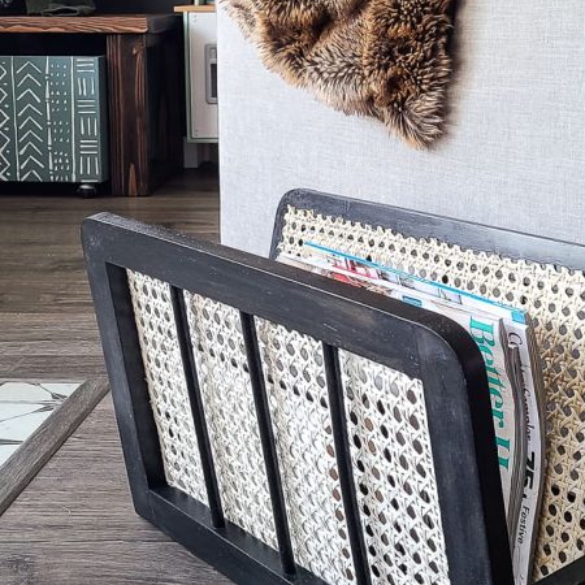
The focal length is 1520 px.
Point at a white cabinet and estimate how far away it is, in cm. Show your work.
Position in the image: (202, 74)
Opposite edges: (200, 9), (203, 142)
Size in pixels = sqrt((203 - 200)**2 + (142 - 9)**2) = 133 px
Actual size ~ 30.4 cm
Distance = focal length * actual size / size in pixels = 1520 * 30.4 / 133 = 347.4 cm
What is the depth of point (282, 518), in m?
1.214
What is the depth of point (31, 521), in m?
1.423
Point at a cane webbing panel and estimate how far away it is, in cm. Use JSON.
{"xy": [306, 455], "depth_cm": 118.5}
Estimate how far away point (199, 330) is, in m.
1.246
